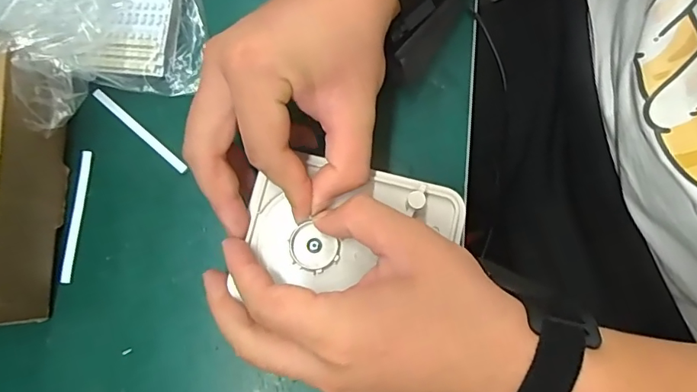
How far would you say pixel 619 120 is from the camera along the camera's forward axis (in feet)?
1.18

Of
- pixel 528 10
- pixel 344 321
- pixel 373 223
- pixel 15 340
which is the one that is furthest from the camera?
pixel 528 10

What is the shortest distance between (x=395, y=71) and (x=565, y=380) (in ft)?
0.65

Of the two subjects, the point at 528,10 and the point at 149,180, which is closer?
the point at 149,180

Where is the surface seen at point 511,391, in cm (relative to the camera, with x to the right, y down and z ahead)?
(7.6, 9.1, 22.8)

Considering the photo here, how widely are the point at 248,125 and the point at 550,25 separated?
336mm

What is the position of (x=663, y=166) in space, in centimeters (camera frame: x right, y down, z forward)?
(20.5, -1.9, 31.7)

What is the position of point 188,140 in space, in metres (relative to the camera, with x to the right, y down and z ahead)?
(-0.084, -0.029, 0.257)

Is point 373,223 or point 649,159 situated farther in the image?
point 649,159

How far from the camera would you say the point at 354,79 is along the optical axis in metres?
0.26

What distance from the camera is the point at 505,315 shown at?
234 mm

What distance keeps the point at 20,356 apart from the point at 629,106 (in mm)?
439

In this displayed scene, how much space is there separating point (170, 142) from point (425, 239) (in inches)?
7.71

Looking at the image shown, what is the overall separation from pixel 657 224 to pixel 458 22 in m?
0.20

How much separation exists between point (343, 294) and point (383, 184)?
8.3cm

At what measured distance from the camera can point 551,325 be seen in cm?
23.0

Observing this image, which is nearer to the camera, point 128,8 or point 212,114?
point 212,114

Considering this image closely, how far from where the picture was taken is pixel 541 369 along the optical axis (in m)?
0.22

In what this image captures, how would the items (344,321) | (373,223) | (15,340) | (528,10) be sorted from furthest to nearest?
(528,10), (15,340), (373,223), (344,321)

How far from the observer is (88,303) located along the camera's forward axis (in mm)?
321

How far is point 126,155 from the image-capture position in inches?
13.36

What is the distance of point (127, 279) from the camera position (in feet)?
1.07

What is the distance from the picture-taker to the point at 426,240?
249 millimetres
